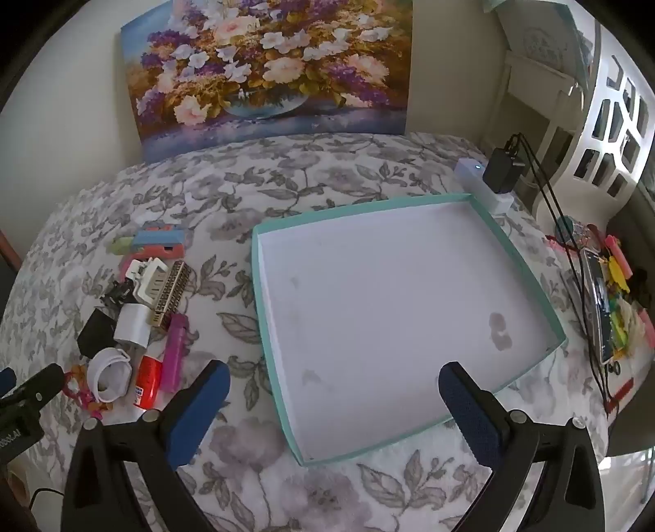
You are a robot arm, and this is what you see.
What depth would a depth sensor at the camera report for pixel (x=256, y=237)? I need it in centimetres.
Approximately 25.6 centimeters.
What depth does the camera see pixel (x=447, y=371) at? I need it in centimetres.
Approximately 9.1 centimeters.
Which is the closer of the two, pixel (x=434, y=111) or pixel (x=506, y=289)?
Pixel (x=506, y=289).
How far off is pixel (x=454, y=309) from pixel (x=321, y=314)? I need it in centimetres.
Approximately 13.3 centimeters.
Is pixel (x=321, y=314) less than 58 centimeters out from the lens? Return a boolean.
True
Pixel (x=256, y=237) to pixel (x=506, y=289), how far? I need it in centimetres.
Approximately 29.0 centimeters.
